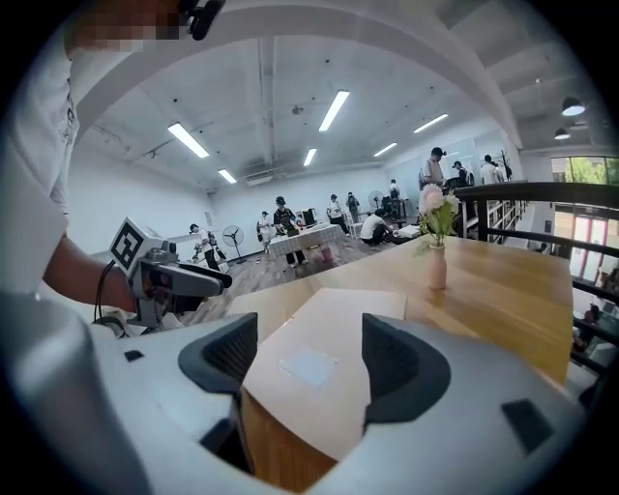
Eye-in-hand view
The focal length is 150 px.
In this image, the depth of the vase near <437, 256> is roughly 0.32 m.
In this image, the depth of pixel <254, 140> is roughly 3.38 m.
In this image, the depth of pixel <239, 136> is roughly 2.96 m.
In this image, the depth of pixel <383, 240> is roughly 3.16 m.
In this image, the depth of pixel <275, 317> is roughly 0.43 m.
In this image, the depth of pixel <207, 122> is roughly 2.03 m.
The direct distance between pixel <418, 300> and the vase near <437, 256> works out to 0.13 m.
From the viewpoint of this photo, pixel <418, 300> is 0.33 m away.
